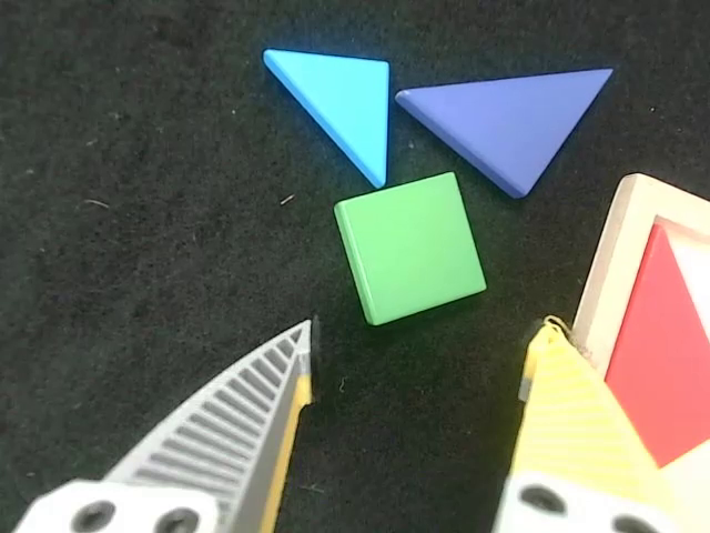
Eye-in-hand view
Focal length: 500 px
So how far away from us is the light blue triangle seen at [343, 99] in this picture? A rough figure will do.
roughly 14 cm
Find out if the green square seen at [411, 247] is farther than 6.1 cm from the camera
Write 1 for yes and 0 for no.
1
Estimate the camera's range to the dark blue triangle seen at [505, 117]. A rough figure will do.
roughly 14 cm
